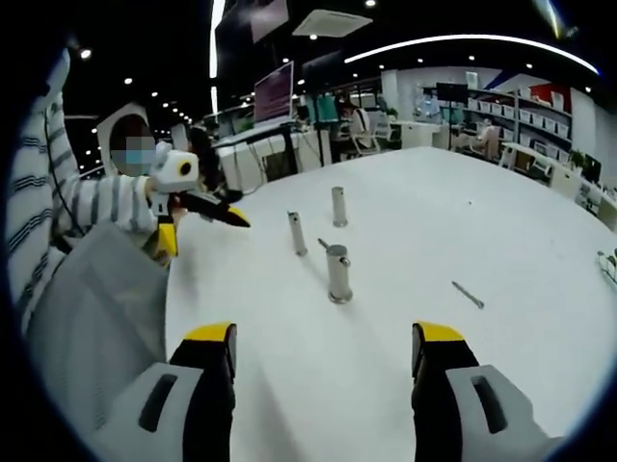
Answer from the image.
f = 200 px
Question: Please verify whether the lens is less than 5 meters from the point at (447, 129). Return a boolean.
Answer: True

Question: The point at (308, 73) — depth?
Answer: 1.590 meters.

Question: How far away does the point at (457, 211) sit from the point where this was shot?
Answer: 0.339 meters.

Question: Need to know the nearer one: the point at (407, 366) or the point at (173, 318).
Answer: The point at (407, 366).

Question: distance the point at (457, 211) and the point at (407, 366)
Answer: 0.326 meters.

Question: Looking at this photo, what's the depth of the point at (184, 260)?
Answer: 0.318 meters.

